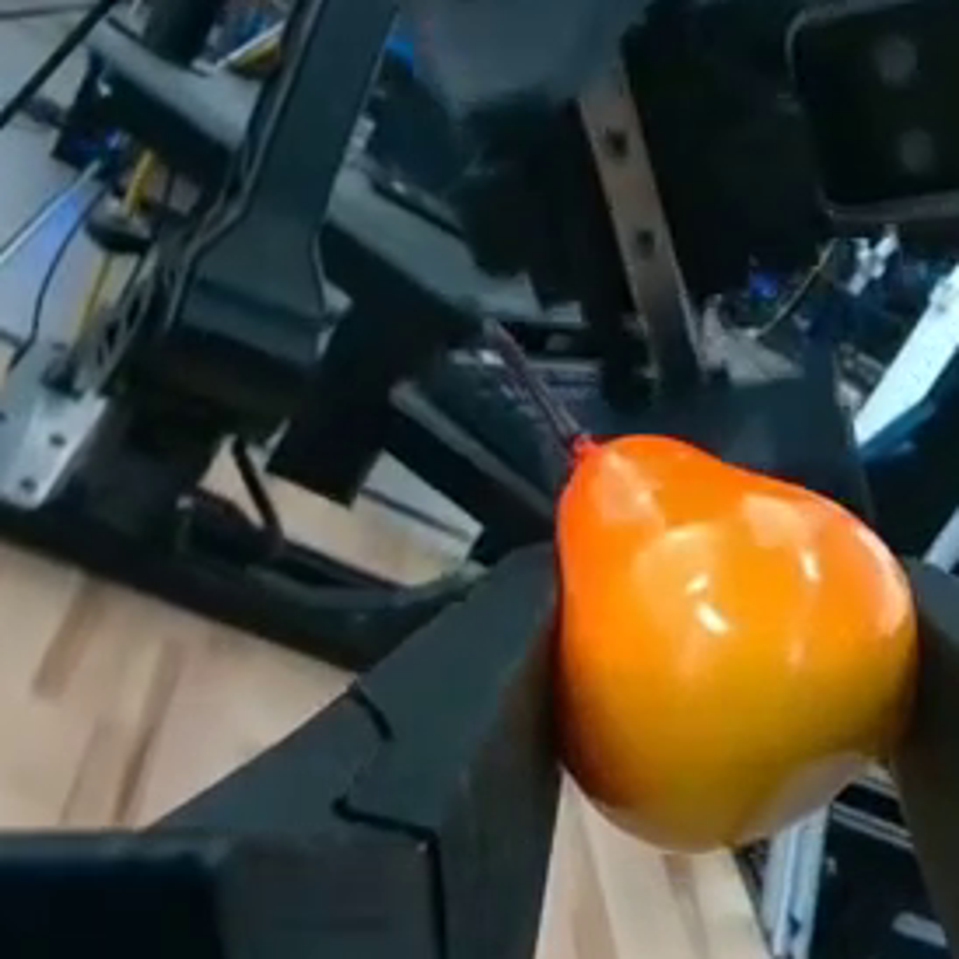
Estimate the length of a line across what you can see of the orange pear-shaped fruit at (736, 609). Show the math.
True span: about 3.0 cm
Edge pixels: (736, 467), (736, 841)
Apparent span = 841 - 467 = 374 px
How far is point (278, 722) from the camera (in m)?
0.507
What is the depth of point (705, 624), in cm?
8.3
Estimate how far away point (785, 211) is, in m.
0.226
